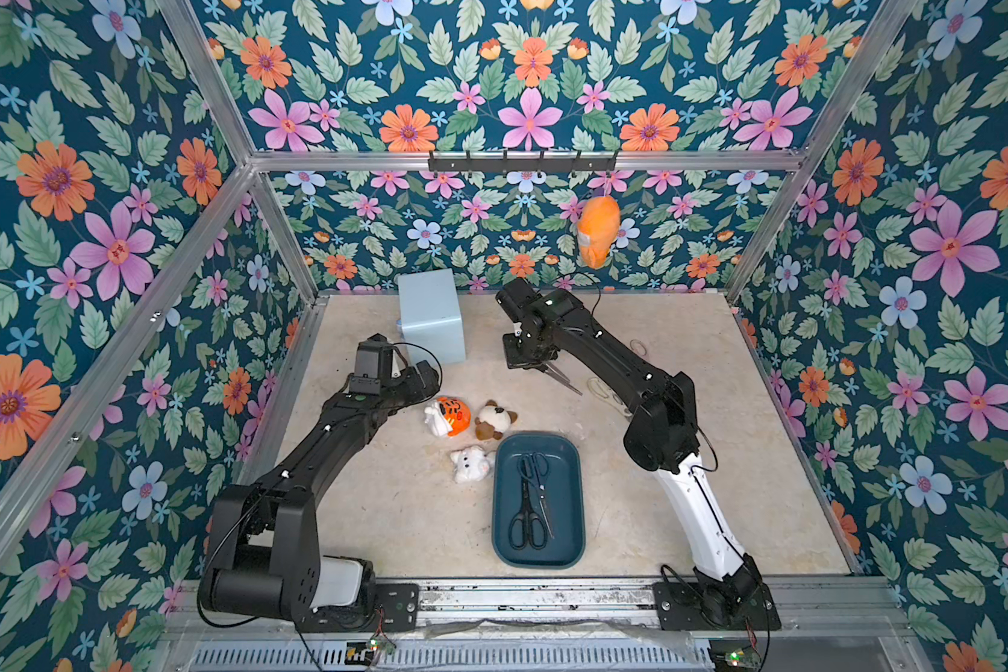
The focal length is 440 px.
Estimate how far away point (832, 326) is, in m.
0.909
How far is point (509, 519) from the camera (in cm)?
84.4
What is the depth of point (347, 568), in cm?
62.3
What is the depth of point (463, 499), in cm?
87.5
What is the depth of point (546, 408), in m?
1.005
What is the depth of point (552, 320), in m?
0.682
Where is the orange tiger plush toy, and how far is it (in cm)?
(447, 416), 92.4 cm
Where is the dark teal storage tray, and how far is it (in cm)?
(566, 449), 87.7 cm
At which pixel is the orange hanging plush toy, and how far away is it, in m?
(600, 217), 0.984 m
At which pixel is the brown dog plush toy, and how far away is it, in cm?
(492, 421), 94.4 cm
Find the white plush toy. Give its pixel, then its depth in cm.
(472, 463), 88.0 cm
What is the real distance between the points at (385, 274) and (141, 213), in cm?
57.7
